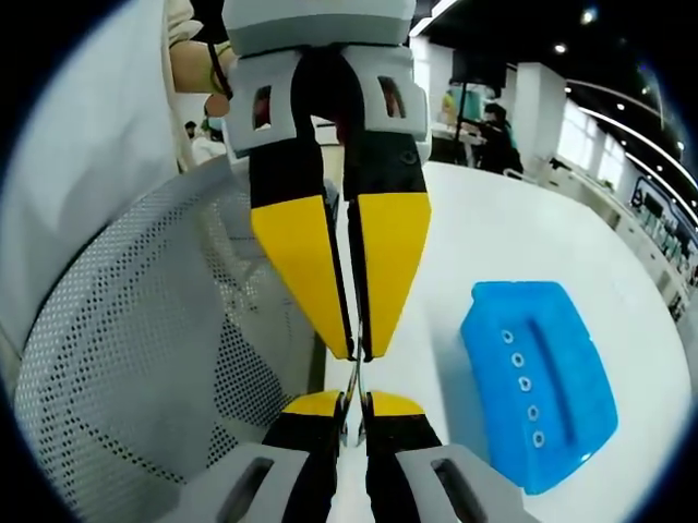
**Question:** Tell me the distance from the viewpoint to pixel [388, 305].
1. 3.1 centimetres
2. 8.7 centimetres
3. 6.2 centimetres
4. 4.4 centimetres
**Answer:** 3

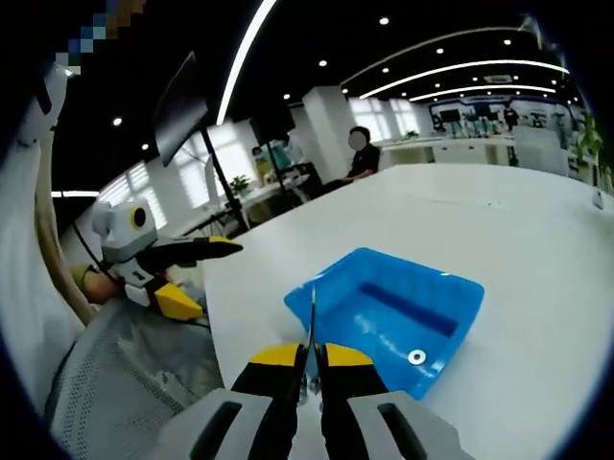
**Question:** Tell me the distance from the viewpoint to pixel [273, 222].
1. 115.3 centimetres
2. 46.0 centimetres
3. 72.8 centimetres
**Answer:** 3

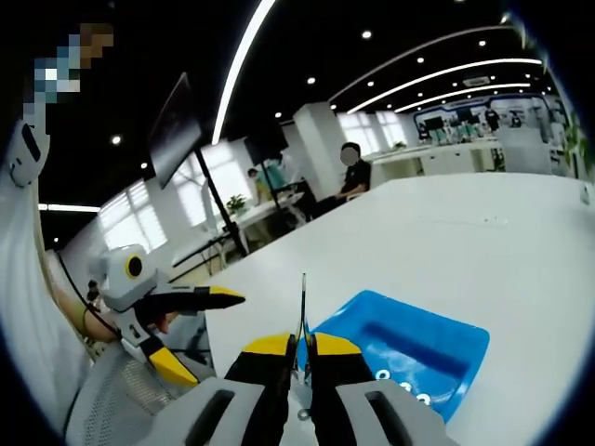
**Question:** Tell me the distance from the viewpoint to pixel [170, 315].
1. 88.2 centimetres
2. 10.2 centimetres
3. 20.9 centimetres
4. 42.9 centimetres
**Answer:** 3

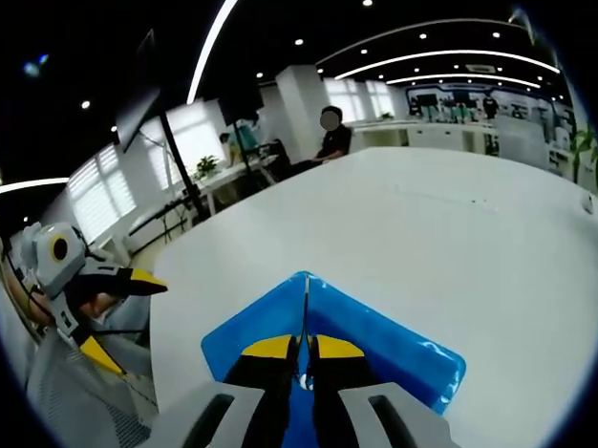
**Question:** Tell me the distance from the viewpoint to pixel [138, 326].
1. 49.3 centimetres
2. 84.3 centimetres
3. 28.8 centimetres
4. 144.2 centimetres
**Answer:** 1

